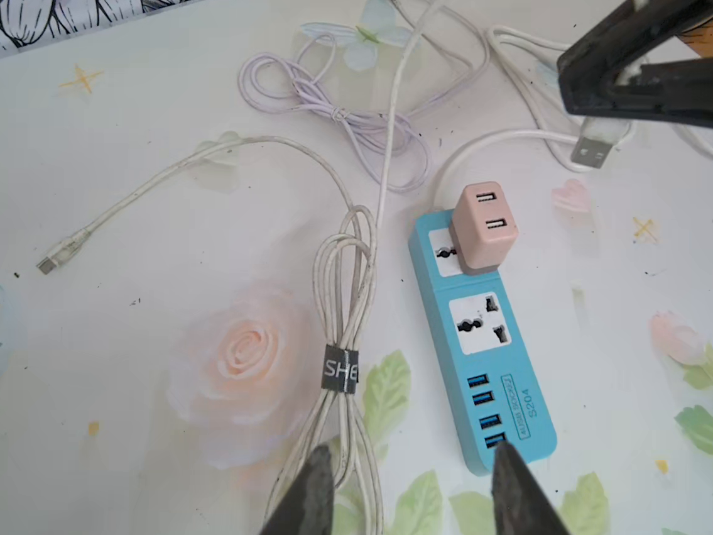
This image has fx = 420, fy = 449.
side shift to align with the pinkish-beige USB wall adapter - 1.6 in to the right.
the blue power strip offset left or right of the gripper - 1.9 in to the right.
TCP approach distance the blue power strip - 4.6 in.
